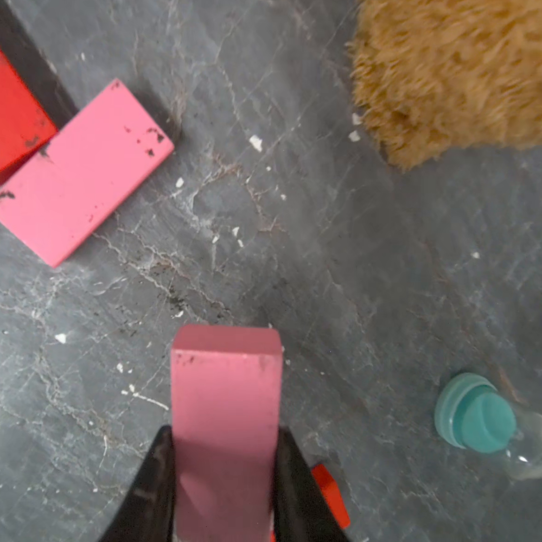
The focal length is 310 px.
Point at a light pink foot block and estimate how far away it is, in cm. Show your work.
Location: (99, 158)
Endpoints: (18, 237), (146, 113)
Apparent size = √((146 − 18)² + (237 − 113)²) = 178 px
Physical size ≈ 6.0 cm
Depth = focal length × physical size ÷ apparent size = 310 × 6.0 ÷ 178 = 10.4 cm
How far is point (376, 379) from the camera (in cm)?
17.6
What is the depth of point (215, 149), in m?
0.135
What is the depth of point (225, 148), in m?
0.137
